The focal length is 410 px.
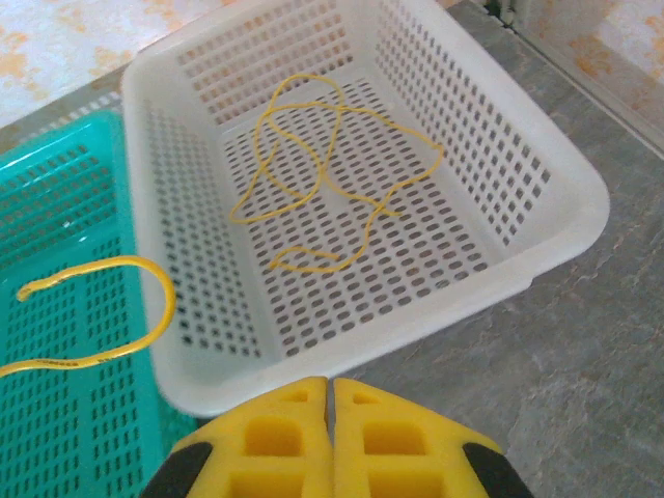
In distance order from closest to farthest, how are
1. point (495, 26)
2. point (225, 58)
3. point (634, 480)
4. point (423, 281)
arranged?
1. point (634, 480)
2. point (423, 281)
3. point (225, 58)
4. point (495, 26)

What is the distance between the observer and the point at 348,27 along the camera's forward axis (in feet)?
1.343

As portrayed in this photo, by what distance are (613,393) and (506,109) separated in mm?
193

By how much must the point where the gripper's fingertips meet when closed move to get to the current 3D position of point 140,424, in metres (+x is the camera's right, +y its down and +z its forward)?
(-0.104, 0.059, 0.119)

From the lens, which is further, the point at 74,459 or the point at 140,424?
the point at 74,459

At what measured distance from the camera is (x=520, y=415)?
0.862ft

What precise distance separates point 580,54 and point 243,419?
503 millimetres

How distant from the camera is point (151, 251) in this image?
0.265 m

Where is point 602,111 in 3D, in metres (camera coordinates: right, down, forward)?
(0.232, -0.117, 0.350)

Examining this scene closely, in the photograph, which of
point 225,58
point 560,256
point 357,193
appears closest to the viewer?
point 560,256

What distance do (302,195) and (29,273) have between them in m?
0.307

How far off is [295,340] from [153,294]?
115mm

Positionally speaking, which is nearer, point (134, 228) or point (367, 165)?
point (134, 228)

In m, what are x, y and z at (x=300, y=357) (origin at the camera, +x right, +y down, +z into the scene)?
(-0.018, 0.057, 0.209)

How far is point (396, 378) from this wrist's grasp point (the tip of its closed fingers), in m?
0.212

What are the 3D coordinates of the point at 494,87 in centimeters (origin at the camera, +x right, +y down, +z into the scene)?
(10.2, -10.2, 26.0)

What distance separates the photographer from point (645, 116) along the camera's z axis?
1.244 feet

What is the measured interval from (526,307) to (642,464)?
4.29 inches

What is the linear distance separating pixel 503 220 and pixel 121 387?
13.25 inches

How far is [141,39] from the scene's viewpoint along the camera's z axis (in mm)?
378

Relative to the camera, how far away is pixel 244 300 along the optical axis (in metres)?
0.326

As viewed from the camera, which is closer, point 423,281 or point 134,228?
point 134,228

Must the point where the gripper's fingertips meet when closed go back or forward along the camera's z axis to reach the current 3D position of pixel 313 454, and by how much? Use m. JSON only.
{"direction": "back", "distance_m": 0.033}

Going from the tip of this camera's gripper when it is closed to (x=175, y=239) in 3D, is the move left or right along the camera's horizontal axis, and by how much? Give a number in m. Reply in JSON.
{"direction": "left", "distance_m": 0.115}

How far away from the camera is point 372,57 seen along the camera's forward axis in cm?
42.0

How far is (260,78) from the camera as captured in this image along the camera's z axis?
42.2 centimetres

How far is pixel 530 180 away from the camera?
0.251 metres
